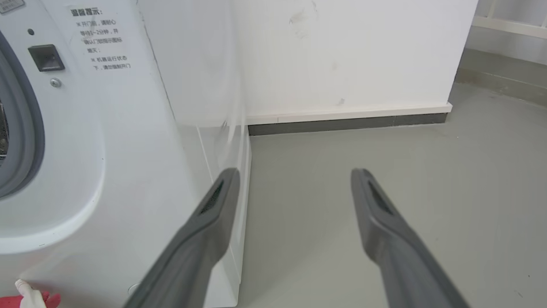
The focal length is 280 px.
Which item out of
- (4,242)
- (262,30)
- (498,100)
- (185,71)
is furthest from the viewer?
(498,100)

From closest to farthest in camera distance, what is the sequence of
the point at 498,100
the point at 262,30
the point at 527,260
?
the point at 527,260 < the point at 262,30 < the point at 498,100

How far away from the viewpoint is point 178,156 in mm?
295

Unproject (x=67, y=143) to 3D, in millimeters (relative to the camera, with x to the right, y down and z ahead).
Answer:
(-218, -11, 311)

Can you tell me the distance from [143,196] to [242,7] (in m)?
0.608

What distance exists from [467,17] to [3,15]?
93.1 centimetres

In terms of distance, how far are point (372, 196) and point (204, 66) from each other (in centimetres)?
35.5

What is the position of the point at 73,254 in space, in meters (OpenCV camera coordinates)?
(-0.275, 0.137, 0.399)

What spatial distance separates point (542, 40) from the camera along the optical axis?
3.939ft

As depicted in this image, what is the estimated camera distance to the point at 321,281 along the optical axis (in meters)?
0.563

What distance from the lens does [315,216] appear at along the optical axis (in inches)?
27.38

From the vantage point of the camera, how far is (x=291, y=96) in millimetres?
904

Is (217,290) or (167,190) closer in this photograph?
(167,190)

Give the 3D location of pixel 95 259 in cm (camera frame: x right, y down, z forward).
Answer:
(-25.1, 14.9, 41.0)

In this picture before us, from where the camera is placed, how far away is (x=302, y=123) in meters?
0.964

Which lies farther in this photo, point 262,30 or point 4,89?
point 262,30

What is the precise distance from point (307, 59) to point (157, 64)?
0.651 metres

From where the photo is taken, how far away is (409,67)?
2.725 ft

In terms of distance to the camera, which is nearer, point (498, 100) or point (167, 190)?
point (167, 190)

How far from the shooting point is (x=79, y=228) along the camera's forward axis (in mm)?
363

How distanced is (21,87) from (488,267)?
0.788m

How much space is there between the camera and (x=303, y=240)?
25.43 inches

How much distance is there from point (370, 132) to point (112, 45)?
0.857 meters
